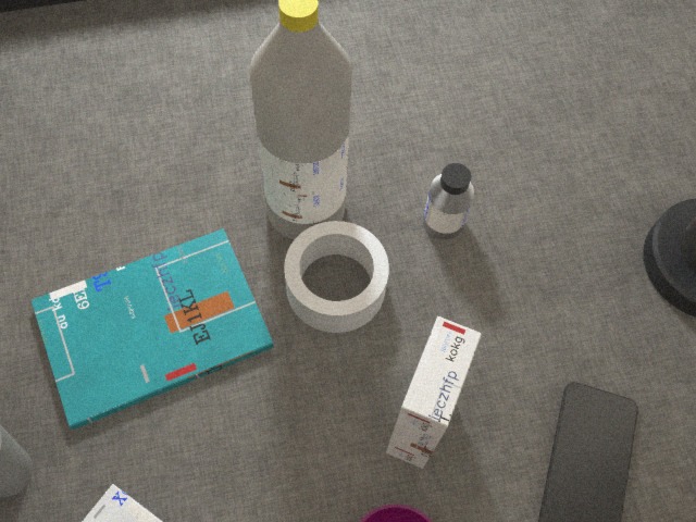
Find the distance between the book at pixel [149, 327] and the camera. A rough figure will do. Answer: That's 79 cm.
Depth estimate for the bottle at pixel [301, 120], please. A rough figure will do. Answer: Somewhere near 65 cm.
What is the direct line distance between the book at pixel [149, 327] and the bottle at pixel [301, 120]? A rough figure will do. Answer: Somewhere around 28 cm.
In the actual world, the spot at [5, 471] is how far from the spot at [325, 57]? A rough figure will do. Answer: Approximately 44 cm.
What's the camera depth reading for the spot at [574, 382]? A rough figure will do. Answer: 78 cm from the camera.
